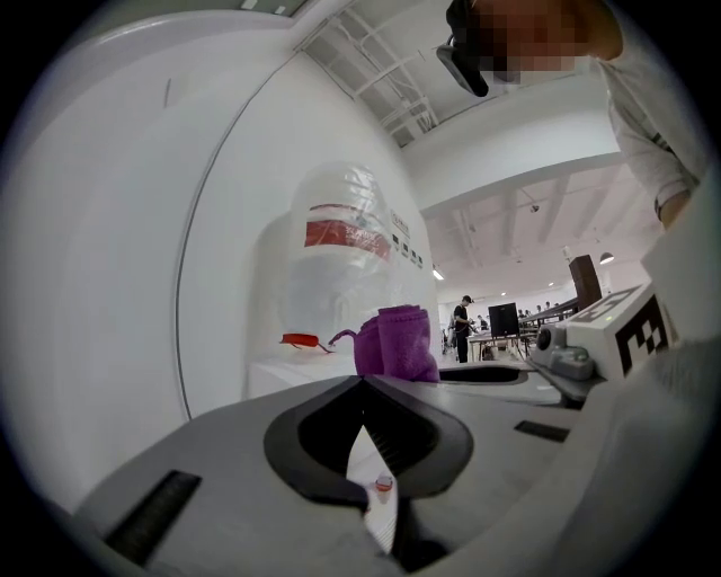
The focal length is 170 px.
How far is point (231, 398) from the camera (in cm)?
27.1
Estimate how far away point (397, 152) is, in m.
1.717
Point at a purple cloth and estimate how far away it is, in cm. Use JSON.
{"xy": [403, 327], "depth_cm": 10.9}
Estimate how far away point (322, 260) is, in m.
0.292
